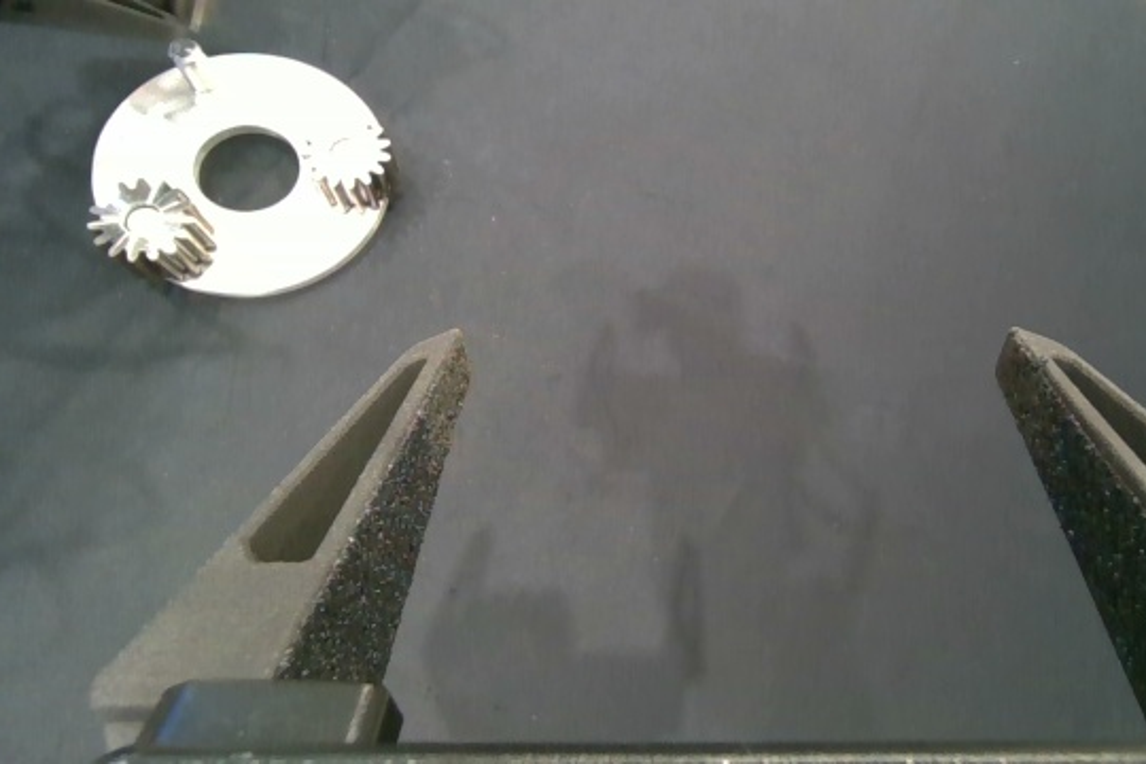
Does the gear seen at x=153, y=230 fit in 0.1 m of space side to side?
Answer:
yep
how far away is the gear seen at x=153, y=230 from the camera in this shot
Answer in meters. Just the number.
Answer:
0.312
